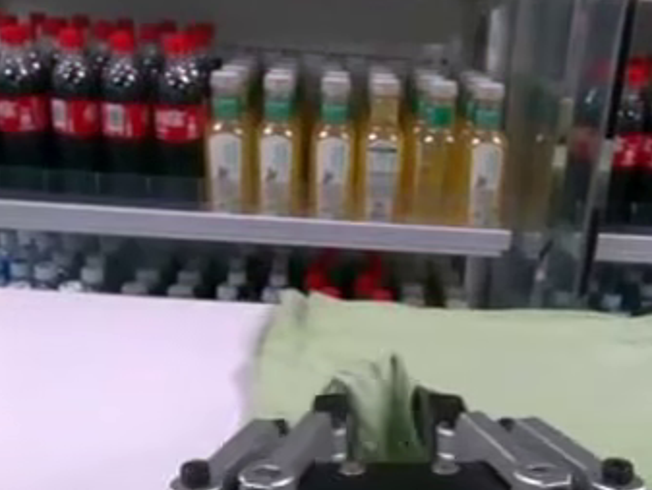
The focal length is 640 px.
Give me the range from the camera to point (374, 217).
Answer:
0.907 metres
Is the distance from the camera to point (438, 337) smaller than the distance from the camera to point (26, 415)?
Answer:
no
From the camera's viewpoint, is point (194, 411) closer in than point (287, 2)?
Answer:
yes
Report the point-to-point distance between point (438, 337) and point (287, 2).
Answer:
0.904 metres
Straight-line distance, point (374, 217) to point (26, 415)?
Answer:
0.657 metres
